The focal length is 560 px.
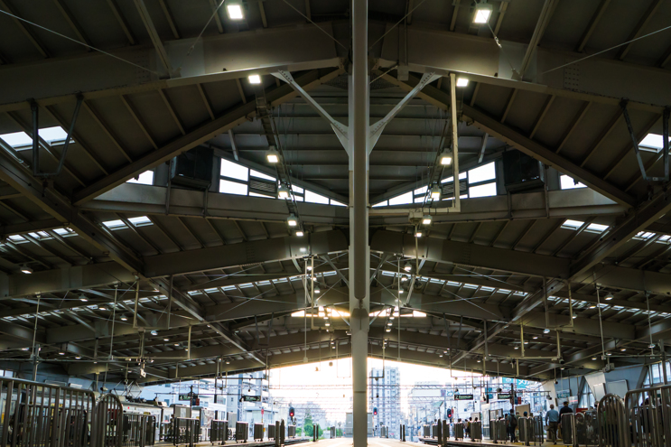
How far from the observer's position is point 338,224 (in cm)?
1831

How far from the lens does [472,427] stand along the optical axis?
117ft

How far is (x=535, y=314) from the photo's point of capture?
88.9 feet

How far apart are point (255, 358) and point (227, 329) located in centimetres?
1070

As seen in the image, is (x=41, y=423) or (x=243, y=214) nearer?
(x=41, y=423)

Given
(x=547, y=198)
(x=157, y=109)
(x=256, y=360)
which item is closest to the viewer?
(x=157, y=109)

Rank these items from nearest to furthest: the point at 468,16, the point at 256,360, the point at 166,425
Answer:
the point at 468,16 < the point at 166,425 < the point at 256,360

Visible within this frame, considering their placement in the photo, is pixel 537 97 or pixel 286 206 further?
pixel 286 206

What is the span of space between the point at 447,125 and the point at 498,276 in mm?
11532

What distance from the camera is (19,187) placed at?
12747mm

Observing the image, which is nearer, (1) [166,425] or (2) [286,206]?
(2) [286,206]

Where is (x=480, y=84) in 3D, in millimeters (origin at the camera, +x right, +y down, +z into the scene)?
(3313, -3162, 12699)

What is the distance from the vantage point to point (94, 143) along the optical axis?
13.3m

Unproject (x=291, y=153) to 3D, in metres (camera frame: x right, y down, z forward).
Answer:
(-1.41, -2.26, 18.20)

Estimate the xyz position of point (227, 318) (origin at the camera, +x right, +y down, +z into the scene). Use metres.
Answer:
(-5.32, 4.68, 28.04)

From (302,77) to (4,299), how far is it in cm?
1685

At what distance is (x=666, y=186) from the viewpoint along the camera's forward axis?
10.3 m

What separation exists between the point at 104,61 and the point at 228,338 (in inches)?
948

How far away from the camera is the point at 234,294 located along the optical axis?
27719 mm

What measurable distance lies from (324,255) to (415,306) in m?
6.37

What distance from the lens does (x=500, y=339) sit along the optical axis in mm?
36800

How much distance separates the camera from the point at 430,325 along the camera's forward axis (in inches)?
1389

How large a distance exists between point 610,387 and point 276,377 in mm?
39803
